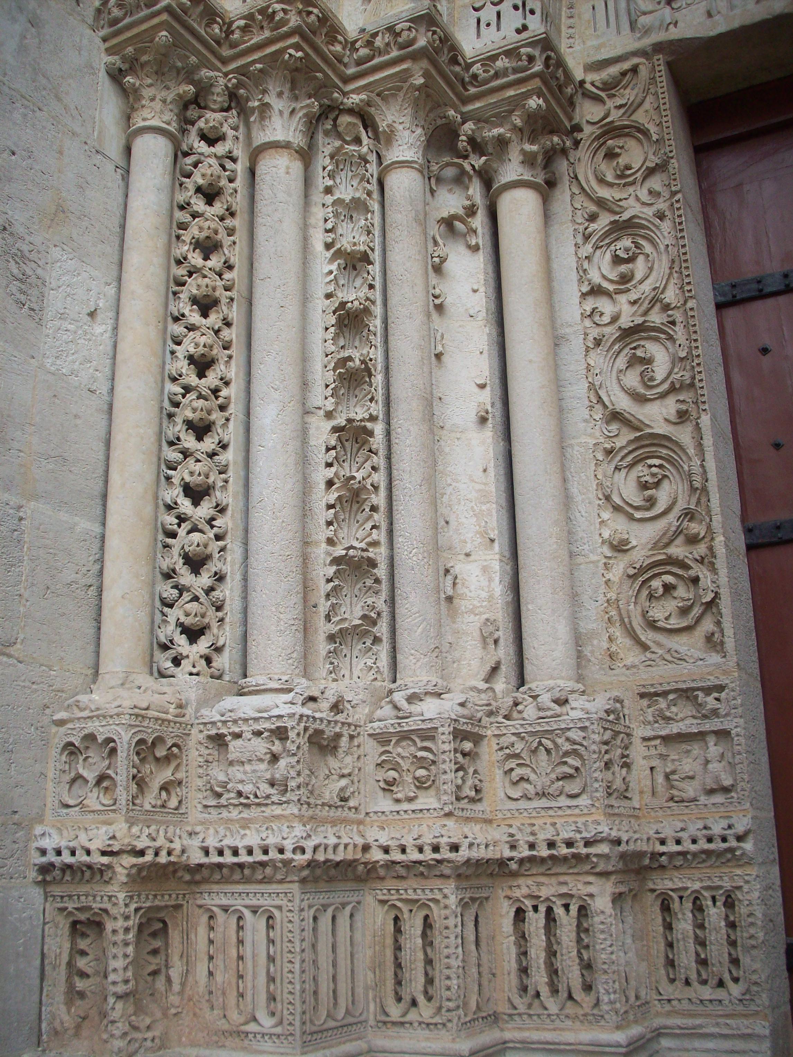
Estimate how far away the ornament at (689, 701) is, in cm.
358.3
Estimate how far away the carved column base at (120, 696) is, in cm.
322.9
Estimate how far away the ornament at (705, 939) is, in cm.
335.9
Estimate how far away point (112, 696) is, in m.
3.167
